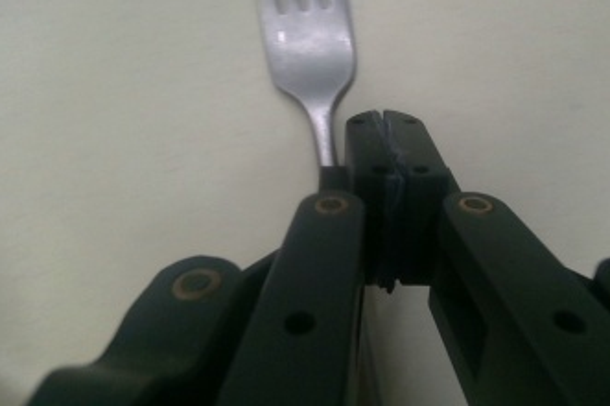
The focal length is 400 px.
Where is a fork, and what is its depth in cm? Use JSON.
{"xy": [308, 47], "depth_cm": 11.0}
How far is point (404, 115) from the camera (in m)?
0.113
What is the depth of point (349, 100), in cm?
11.0
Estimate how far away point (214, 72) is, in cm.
10.8
